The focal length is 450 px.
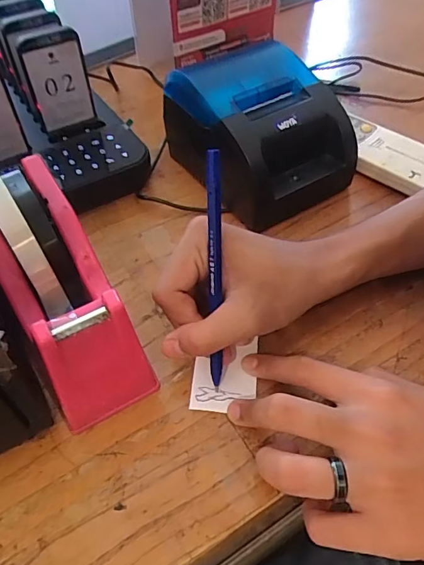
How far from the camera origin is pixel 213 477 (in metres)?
0.246

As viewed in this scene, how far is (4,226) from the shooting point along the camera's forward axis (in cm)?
24.1

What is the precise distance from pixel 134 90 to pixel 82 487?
423 mm

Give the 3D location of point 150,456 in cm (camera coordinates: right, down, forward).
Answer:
(-3.5, 9.8, 25.4)

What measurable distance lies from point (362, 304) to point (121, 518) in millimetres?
206

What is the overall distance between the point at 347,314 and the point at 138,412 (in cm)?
15.6

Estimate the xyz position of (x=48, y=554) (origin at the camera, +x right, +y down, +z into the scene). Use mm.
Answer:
(-81, 135, 223)

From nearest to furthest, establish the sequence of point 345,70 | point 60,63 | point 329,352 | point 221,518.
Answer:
point 221,518
point 329,352
point 60,63
point 345,70

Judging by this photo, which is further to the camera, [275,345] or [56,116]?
[56,116]

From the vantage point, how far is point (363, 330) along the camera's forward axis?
0.306 meters

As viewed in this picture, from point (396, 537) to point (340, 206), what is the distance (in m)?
0.259

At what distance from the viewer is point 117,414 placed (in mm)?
270

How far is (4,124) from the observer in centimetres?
36.6

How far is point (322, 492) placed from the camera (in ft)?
0.680

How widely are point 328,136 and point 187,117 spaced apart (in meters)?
0.116

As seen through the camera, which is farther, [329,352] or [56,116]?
[56,116]

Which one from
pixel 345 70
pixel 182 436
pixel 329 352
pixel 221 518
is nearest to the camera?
pixel 221 518

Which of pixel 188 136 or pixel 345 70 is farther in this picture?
pixel 345 70

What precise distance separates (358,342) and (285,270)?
80 millimetres

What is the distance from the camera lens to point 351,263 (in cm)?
28.2

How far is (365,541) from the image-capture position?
8.20 inches

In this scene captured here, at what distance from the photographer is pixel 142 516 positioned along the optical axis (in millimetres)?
234

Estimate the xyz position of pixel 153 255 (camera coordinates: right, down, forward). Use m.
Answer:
(-0.046, -0.021, 0.354)
